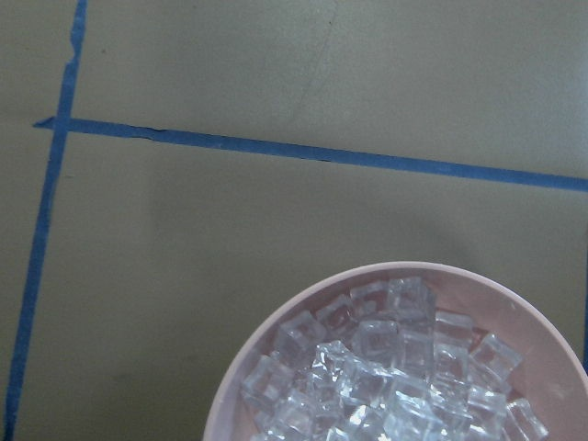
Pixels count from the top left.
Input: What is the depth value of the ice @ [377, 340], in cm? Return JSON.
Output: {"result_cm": 25.4}
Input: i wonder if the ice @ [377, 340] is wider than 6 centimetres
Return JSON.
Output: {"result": false}
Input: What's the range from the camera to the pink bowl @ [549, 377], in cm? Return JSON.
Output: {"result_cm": 23.4}
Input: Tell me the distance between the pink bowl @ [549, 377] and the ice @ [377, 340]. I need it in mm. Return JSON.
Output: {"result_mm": 95}
